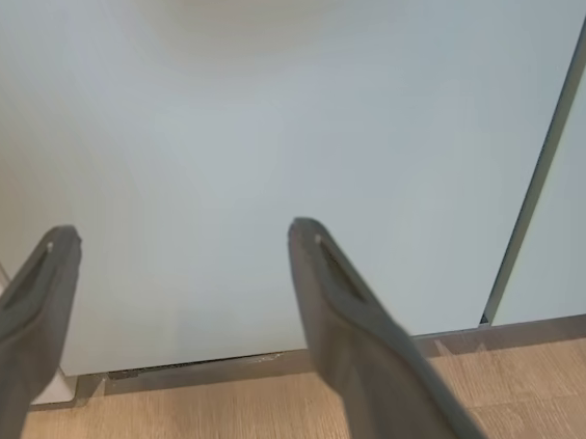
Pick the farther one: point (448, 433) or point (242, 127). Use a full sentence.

Depth comparison of point (448, 433) and point (242, 127): the farther is point (242, 127).

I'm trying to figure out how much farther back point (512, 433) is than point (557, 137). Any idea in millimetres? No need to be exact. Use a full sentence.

Subtracting the depth of point (557, 137) from that of point (512, 433) gives 166 mm.

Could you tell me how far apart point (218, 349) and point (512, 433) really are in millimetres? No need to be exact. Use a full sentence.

The real-world distance between point (218, 349) and point (512, 433) is approximately 296 mm.

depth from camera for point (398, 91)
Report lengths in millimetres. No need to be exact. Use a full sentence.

Seen from the camera, point (398, 91) lies at a depth of 330 mm.

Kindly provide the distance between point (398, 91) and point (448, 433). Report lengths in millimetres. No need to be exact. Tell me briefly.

Straight-line distance, point (398, 91) to point (448, 433): 286 mm.

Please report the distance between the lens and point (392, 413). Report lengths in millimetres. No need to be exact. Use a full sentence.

The camera is separated from point (392, 413) by 72 mm.

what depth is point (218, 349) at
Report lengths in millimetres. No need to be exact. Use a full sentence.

Point (218, 349) lies at roughly 500 mm from the camera.

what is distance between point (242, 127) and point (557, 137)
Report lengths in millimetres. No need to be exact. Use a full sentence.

The real-world distance between point (242, 127) and point (557, 137) is approximately 223 mm.

